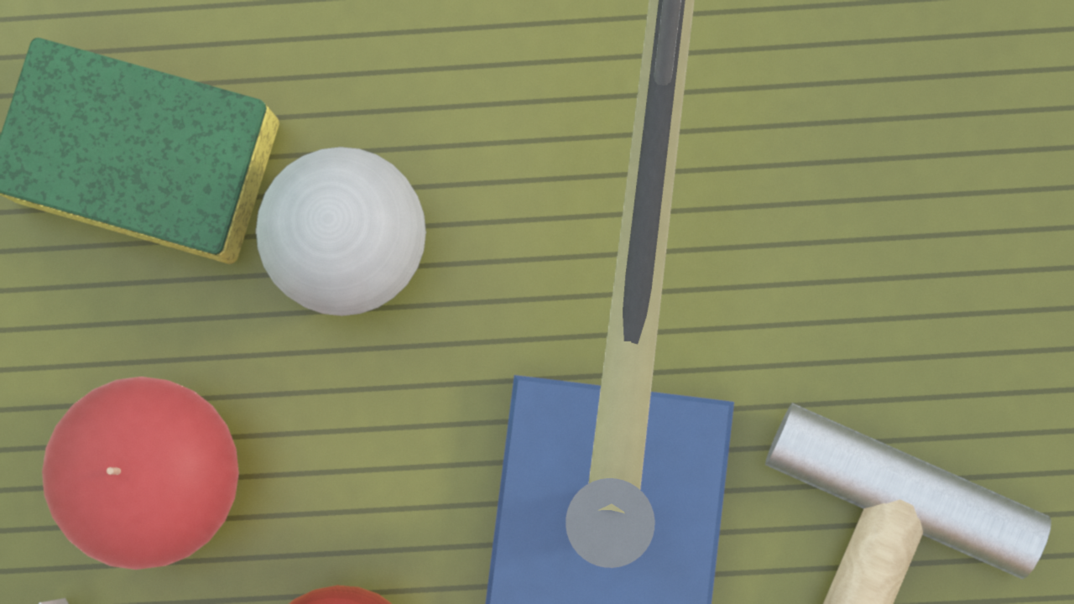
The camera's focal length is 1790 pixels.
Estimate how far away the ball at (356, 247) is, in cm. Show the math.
Actual size ≈ 6.5 cm
Endpoints: (281, 172), (400, 290)
Size in the image = √((400 - 281)² + (290 - 172)²) = 168 px
Distance = focal length × actual size / size in the image = 1790 × 6.5 / 168 = 69.3 cm
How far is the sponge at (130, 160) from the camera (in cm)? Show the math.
Actual size ≈ 6.6 cm
Endpoints: (111, 229), (156, 71)
Size in the image = √((156 - 111)² + (229 - 71)²) = 164 px
Distance = focal length × actual size / size in the image = 1790 × 6.6 / 164 = 72.0 cm
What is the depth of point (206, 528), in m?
0.69
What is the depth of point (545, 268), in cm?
74.1
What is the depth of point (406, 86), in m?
0.75
